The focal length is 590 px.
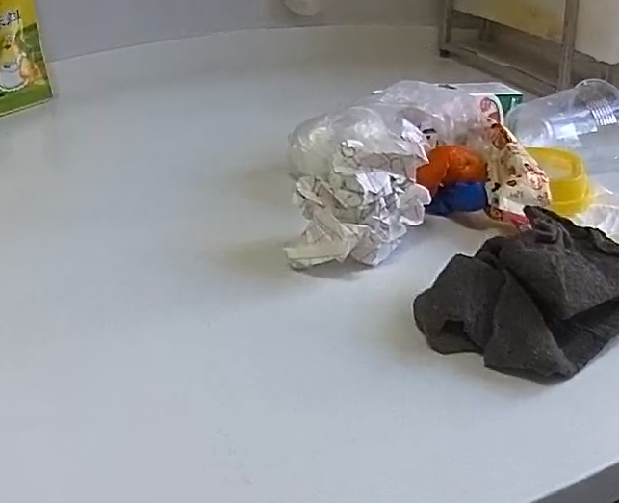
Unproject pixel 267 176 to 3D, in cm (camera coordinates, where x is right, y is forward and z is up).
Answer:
(-2.6, 37.5, 4.8)

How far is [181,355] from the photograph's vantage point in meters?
0.224

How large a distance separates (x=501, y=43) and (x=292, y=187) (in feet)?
1.659

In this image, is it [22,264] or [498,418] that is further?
[22,264]

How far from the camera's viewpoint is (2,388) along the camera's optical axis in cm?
20.5

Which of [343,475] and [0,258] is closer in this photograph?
[343,475]

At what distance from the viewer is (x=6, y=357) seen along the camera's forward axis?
221mm

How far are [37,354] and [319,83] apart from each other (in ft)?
1.430

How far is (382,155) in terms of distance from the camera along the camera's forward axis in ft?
0.874

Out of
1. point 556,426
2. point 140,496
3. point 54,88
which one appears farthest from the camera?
point 54,88

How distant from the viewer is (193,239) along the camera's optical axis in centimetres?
30.4

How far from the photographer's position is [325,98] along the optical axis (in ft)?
1.751

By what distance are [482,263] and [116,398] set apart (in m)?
0.154

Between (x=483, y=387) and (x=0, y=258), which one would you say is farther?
(x=0, y=258)

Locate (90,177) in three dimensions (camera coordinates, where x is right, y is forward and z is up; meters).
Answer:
(-0.145, 0.380, 0.055)

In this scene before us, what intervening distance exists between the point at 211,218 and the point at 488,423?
190 mm

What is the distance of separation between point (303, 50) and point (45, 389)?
1.849 feet

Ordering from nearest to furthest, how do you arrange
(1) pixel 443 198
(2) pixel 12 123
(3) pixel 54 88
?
(1) pixel 443 198 → (2) pixel 12 123 → (3) pixel 54 88

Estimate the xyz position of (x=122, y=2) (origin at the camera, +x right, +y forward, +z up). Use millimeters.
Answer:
(-187, 578, 279)

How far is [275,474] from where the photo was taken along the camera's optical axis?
0.176m

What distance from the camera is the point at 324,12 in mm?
672

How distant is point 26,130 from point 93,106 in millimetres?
75

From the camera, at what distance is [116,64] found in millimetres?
599
